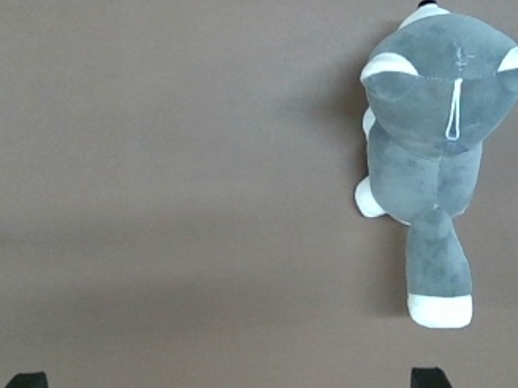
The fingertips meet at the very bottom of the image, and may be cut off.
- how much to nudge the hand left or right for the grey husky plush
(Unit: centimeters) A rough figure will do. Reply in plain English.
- Measured left/right from the fingertips, the grey husky plush sits 14 centimetres right.
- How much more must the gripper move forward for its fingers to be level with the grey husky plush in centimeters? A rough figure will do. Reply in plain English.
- The forward distance from the fingertips along the approach axis to the grey husky plush is 29 centimetres.
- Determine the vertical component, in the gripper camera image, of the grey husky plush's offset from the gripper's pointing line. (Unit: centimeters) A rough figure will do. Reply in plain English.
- In the wrist view, the vertical jog that puts the tool tip in line with the grey husky plush is 9 centimetres up.
